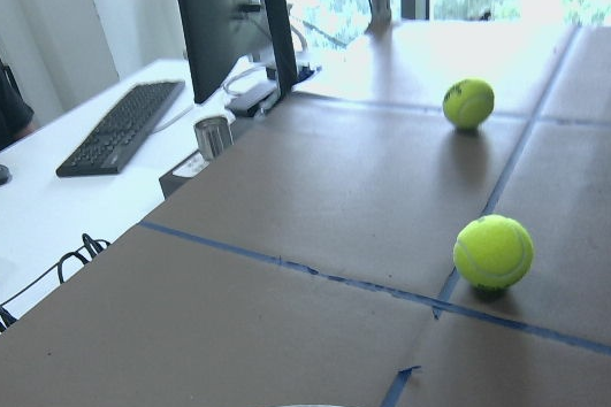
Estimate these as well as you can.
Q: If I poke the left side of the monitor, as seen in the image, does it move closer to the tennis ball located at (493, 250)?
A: yes
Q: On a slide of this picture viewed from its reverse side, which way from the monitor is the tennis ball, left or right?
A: left
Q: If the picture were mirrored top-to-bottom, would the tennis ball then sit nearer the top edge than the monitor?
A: yes
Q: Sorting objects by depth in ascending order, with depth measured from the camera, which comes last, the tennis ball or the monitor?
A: the monitor
